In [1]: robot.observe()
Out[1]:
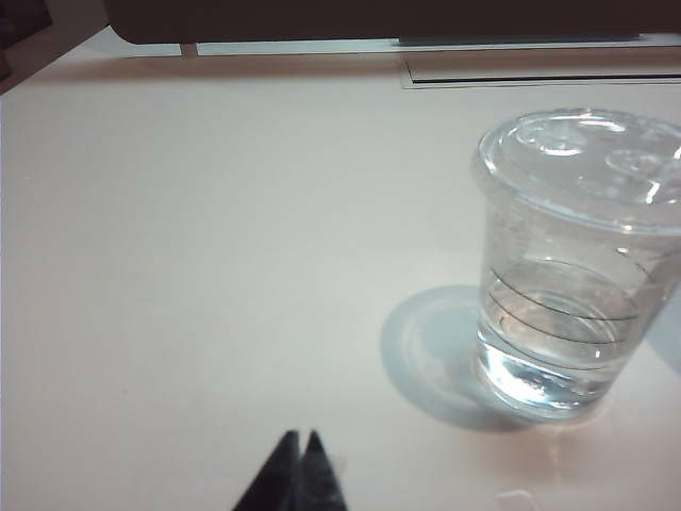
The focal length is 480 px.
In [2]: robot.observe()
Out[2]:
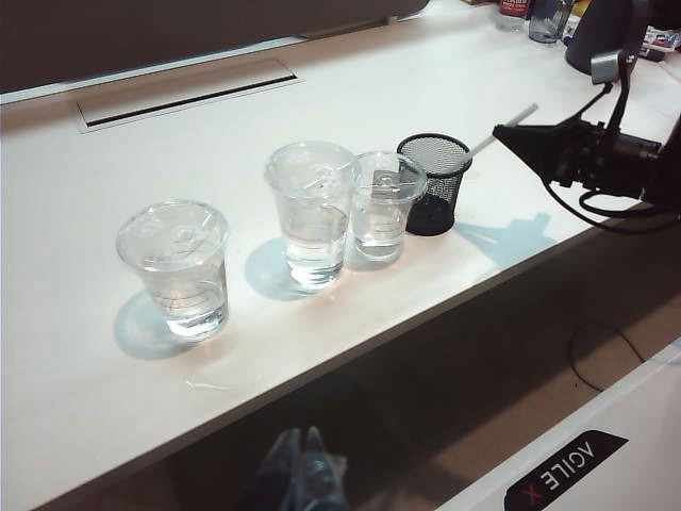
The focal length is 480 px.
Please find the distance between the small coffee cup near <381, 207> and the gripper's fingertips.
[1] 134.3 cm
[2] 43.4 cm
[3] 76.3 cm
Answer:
2
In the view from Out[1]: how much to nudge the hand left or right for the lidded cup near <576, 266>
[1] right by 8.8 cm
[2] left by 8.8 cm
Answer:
1
